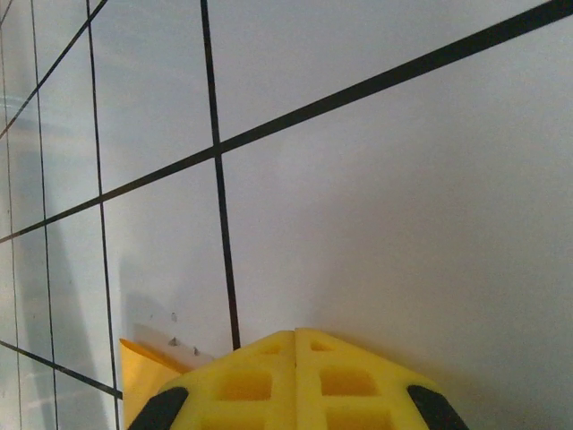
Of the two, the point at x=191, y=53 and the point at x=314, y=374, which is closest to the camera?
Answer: The point at x=314, y=374
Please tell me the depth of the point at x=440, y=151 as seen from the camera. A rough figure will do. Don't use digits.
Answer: Seven centimetres
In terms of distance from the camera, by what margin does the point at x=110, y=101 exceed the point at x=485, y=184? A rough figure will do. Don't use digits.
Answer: Eleven centimetres
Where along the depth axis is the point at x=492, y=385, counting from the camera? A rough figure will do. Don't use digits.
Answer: Seven centimetres
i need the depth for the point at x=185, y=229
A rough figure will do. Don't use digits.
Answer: Thirteen centimetres
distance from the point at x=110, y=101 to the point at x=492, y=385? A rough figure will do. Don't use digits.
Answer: Nineteen centimetres
